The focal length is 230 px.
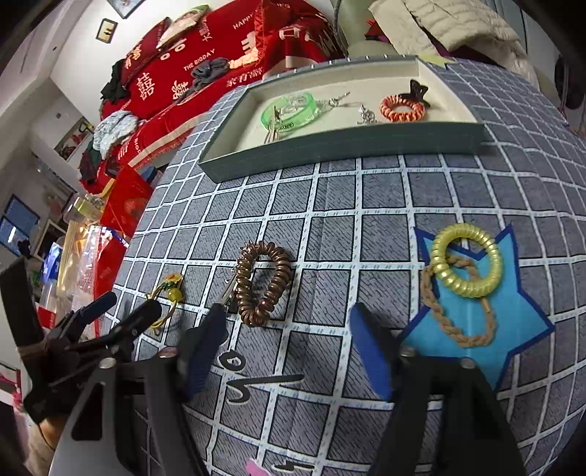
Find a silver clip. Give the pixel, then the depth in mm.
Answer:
(227, 289), 163 mm

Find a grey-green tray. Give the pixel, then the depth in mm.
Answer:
[348, 147], 176 mm

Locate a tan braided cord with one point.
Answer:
(454,315)

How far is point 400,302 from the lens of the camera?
0.393ft

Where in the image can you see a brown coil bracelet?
(262,282)

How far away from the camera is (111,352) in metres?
0.104

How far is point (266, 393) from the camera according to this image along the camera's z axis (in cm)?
12.3

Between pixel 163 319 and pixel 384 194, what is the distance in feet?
0.708

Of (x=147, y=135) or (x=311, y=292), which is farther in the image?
(x=147, y=135)

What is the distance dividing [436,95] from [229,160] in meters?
0.272

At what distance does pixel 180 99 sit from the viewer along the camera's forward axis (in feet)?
3.664

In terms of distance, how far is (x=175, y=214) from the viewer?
0.254 meters

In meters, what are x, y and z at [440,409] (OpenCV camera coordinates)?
(0.086, 0.089, 0.079)

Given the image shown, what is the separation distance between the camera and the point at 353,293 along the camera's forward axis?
0.440ft

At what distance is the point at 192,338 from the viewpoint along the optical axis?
0.082m

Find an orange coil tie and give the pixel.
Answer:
(401,108)

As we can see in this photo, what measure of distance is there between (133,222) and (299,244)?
481 millimetres

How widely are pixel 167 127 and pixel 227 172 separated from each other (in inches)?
51.44

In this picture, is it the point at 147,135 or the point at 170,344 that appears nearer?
the point at 170,344

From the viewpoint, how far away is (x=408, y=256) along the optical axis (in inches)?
5.14

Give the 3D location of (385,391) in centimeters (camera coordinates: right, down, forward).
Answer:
(3.4, 4.9, 6.1)

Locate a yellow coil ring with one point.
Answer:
[465, 260]

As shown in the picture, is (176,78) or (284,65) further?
(176,78)
